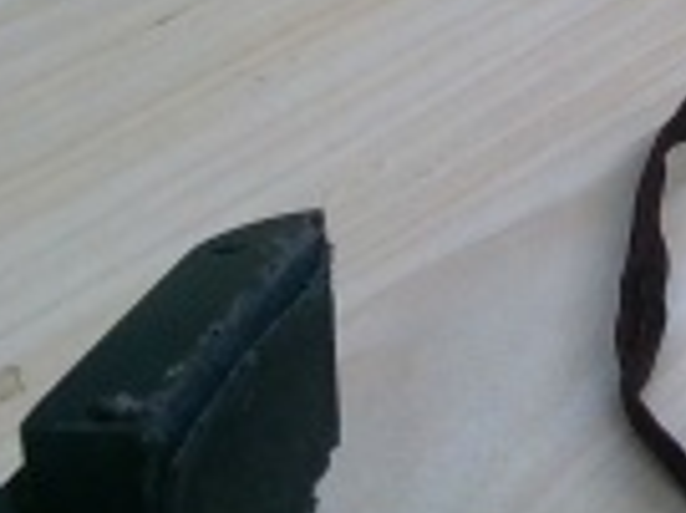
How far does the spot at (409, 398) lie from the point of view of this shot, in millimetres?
approx. 180 millimetres
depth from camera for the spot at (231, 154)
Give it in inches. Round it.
approx. 8 inches
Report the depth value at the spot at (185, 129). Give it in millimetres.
approx. 216 millimetres
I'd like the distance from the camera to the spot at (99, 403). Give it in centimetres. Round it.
approx. 7 centimetres
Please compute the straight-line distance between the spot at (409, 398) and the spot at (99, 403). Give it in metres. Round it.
approx. 0.11 metres
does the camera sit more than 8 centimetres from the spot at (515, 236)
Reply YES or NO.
YES
